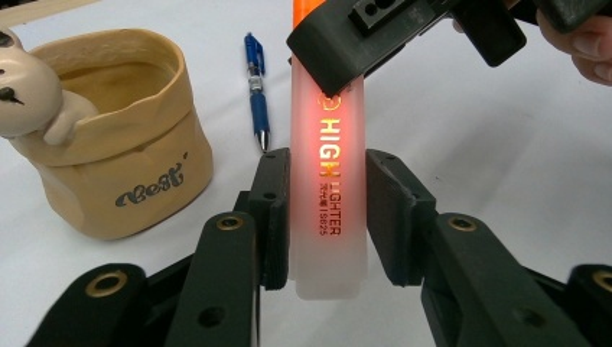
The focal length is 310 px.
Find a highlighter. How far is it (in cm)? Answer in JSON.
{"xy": [328, 195], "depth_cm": 9.4}
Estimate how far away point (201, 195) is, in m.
0.188
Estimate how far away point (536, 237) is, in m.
0.185
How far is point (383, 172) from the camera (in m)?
0.089
